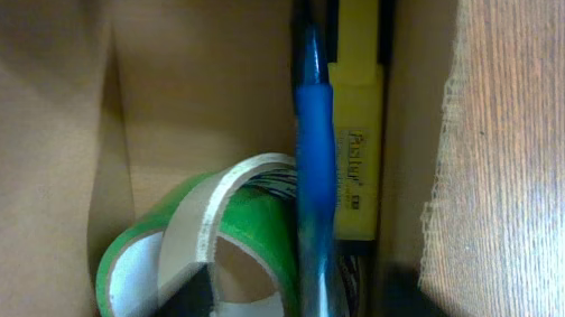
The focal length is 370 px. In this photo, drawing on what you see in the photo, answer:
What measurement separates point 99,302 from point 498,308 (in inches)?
7.89

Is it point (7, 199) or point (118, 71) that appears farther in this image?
point (118, 71)

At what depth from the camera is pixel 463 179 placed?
171 mm

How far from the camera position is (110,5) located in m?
0.17

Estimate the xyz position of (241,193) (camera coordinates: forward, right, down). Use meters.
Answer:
(0.152, -0.016, 0.014)

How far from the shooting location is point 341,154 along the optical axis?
15.0 centimetres

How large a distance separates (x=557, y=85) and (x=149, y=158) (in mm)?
197

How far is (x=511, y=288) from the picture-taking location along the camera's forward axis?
18.6 centimetres

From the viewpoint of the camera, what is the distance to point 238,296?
0.21m

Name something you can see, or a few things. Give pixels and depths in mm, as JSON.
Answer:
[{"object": "blue pen", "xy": [311, 164], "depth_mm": 138}, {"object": "yellow highlighter", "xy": [358, 119], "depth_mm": 146}, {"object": "green tape roll", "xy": [142, 270], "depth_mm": 166}]

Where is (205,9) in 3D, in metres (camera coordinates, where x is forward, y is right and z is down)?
(0.166, -0.034, -0.067)

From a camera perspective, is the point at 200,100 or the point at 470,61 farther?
the point at 200,100

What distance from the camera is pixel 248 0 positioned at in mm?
161

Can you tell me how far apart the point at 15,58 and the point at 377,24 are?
5.36 inches

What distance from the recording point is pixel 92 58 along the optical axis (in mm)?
175

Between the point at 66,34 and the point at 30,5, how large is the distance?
0.02 metres

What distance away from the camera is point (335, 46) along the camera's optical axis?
0.14 metres
